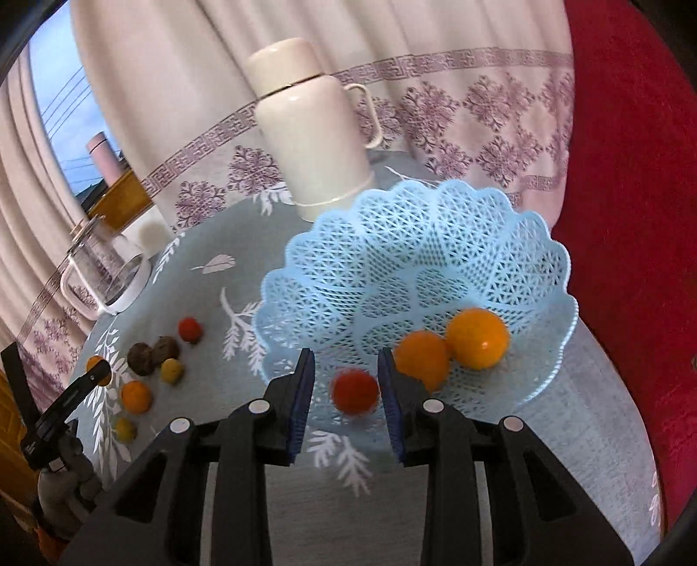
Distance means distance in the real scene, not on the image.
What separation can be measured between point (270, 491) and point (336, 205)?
313mm

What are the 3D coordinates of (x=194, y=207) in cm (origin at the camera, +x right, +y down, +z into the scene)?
(-35.4, -18.6, 53.2)

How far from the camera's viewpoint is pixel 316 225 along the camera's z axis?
0.24 meters

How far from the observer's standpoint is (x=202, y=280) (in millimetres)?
349

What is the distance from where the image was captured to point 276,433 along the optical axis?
68mm

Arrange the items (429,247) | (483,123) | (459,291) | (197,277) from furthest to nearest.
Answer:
(483,123)
(197,277)
(429,247)
(459,291)

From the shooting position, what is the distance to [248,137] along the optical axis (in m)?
0.46

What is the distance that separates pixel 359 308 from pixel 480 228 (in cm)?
12.4

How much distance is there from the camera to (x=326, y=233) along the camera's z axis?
0.24m

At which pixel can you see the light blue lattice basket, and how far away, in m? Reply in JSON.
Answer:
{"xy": [414, 244], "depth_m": 0.238}

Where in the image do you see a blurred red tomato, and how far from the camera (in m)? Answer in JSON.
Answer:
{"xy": [354, 391], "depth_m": 0.111}

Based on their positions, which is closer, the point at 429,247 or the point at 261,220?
the point at 429,247

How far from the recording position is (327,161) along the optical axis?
0.30m

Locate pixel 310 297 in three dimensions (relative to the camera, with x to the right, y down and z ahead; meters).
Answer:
(-0.029, 0.009, 0.221)

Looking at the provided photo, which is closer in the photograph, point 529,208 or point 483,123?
point 483,123

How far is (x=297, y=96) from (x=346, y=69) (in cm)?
32.2

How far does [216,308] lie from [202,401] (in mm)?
119

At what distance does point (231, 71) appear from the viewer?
35.4 cm

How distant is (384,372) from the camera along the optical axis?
0.345 feet
